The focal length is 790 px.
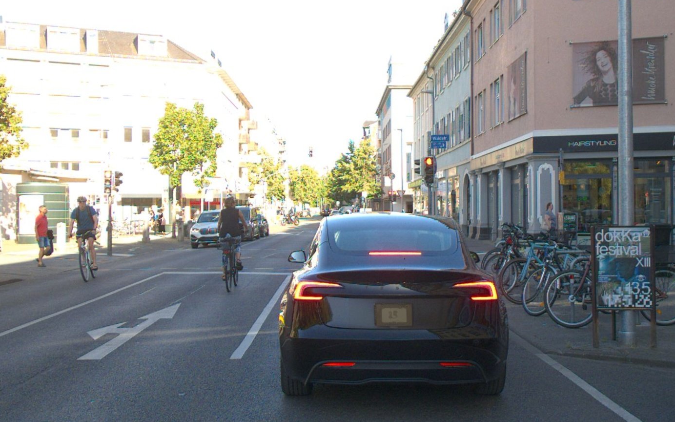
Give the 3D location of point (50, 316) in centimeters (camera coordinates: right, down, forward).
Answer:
(-427, 150, 1190)

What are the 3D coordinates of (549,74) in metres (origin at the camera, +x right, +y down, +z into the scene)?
(7.35, -4.49, 27.01)

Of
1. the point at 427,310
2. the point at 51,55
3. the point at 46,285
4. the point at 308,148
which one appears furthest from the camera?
the point at 51,55

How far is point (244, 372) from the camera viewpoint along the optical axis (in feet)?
24.4

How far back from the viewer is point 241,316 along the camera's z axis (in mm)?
11250

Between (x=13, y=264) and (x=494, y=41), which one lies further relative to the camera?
(x=494, y=41)

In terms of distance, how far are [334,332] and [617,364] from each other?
11.1 feet

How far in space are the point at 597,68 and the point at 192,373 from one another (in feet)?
73.7

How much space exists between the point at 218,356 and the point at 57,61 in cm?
7757

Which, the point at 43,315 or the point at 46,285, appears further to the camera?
the point at 46,285

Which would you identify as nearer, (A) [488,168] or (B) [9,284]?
(B) [9,284]

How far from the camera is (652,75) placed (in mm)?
25771

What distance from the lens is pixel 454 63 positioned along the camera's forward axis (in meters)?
45.1

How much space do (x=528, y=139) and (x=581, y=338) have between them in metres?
19.6

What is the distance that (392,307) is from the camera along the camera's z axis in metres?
5.70

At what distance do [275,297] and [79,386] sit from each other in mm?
6698

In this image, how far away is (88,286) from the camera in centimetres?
1664

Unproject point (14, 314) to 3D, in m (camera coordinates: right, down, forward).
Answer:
(-4.99, 1.53, 12.41)

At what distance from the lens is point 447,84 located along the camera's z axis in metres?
48.0

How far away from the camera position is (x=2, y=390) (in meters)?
6.84

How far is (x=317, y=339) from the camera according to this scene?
18.9ft

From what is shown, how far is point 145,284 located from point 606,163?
1887 centimetres

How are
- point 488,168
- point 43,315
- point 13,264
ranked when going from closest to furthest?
1. point 43,315
2. point 13,264
3. point 488,168
